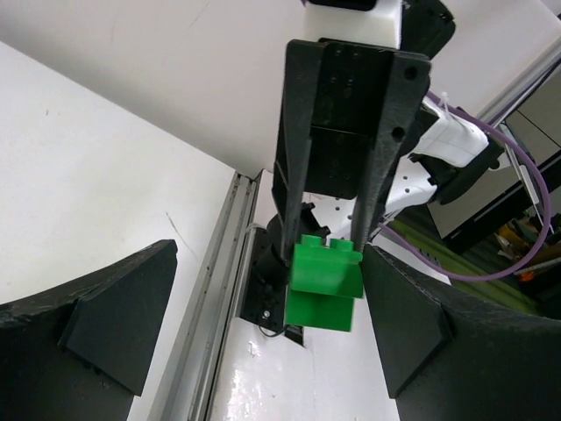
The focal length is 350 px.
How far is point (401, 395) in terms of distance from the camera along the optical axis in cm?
10.0

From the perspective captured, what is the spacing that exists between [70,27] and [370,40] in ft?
2.246

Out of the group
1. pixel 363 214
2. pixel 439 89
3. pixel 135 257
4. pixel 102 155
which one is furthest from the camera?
pixel 439 89

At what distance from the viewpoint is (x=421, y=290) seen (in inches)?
3.56

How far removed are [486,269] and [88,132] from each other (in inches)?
161.55

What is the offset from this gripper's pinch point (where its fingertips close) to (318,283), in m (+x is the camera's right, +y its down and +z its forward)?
(0.023, 0.014, 0.000)

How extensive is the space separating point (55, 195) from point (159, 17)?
37.6 centimetres

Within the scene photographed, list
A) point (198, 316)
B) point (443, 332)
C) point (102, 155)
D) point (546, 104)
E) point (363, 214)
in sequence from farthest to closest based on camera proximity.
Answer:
1. point (546, 104)
2. point (102, 155)
3. point (198, 316)
4. point (363, 214)
5. point (443, 332)

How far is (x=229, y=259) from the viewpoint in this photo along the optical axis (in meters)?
0.587

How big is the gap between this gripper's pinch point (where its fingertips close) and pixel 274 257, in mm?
388

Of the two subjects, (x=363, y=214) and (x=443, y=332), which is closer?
(x=443, y=332)

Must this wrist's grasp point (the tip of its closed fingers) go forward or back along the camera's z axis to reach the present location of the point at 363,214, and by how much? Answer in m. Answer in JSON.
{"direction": "forward", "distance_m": 0.039}

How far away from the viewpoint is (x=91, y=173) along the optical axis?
0.538 m

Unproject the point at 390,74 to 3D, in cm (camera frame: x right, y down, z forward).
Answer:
(6.1, -7.7, 18.8)

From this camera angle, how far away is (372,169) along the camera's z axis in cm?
19.2

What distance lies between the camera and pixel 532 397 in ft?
0.175

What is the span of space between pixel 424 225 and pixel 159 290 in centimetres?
373.5

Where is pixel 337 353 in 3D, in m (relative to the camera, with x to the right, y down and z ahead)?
(0.095, 0.232, 0.571)

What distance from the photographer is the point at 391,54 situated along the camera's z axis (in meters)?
0.195

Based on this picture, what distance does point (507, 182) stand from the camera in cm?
316.1

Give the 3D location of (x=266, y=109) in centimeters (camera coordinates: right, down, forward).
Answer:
(-2.9, -21.8, 71.9)

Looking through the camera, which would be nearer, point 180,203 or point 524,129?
point 180,203

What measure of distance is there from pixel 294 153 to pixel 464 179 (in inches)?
15.99

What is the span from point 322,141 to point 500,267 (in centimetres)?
458.4

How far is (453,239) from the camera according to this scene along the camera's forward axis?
3.538 metres

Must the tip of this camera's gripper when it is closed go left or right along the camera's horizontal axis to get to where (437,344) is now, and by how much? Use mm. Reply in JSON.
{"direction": "right", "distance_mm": 42}

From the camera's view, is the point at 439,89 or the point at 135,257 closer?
the point at 135,257
